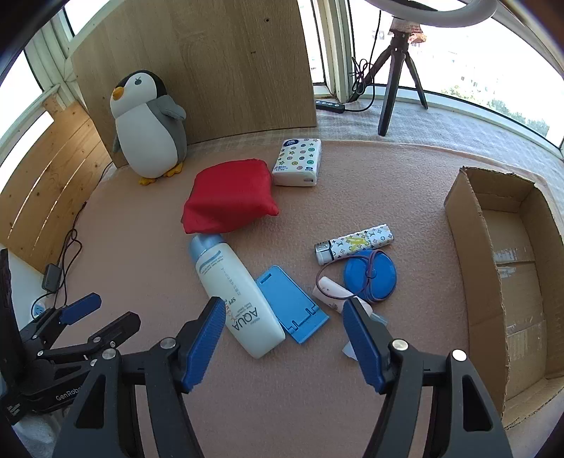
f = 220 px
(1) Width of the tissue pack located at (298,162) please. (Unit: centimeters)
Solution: 5.5 centimeters
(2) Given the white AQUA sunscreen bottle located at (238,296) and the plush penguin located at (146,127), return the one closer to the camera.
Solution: That would be the white AQUA sunscreen bottle.
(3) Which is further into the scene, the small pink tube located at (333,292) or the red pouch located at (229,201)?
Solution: The red pouch is the more distant one.
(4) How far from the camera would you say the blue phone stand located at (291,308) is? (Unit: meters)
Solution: Approximately 0.195 meters.
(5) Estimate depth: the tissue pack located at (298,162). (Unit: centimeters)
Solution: About 25.0 centimeters from the camera.
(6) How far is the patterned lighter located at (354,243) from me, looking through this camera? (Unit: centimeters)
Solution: The depth is 20.5 centimeters.
